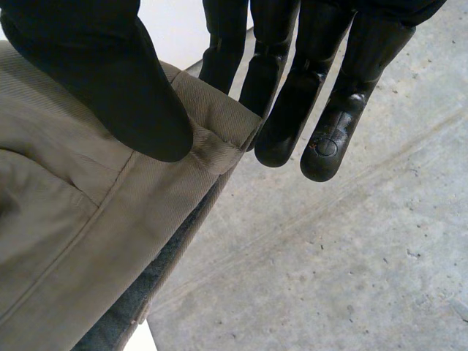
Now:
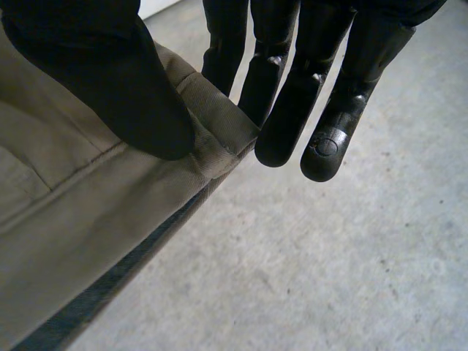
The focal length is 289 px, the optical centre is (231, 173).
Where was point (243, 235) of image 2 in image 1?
[426, 253]
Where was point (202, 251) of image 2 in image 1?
[369, 267]
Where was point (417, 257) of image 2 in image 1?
out of view
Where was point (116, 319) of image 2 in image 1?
[263, 333]
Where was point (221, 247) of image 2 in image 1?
[394, 265]
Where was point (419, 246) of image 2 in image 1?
out of view
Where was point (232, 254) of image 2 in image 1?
[411, 275]
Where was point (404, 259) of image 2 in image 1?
out of view
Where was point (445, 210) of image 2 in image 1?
out of view
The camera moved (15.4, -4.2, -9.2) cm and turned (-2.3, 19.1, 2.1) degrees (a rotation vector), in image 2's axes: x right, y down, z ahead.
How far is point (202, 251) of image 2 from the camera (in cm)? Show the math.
In image 1: (369, 267)
Lens distortion: small
With the camera's turn undone = (369, 267) rotated by (2.3, -19.1, -2.1) degrees = (265, 243)
Shift in x = 265 - 202 = 63 px
Pixels from centre = 265 - 231 = 34 px
Depth = (focal length * move right - pixels from centre * move ahead) / shift = (289 * 15.4 - 34 * (-9.2)) / 63 = (4450.6 - (-312.8)) / 63 = 4763.4 / 63 = 75.6 cm
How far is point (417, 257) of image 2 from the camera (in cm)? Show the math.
In image 1: out of view, so can't triangulate
Depth by eye: about 76.8 cm
